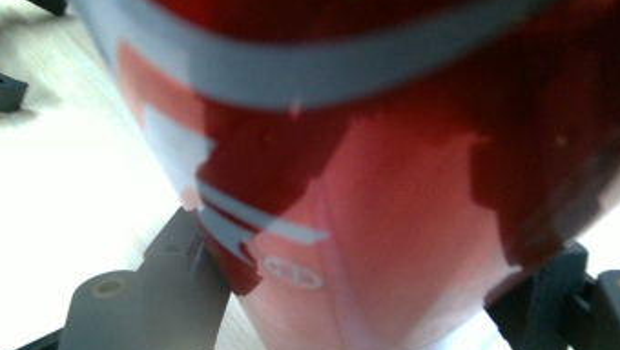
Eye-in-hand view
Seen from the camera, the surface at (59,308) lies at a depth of 155 mm.
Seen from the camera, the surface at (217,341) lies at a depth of 143 mm.
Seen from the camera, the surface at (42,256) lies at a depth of 170 mm.
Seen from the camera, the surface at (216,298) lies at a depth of 84 mm.
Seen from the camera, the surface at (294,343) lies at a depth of 83 mm.
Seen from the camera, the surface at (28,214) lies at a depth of 183 mm.
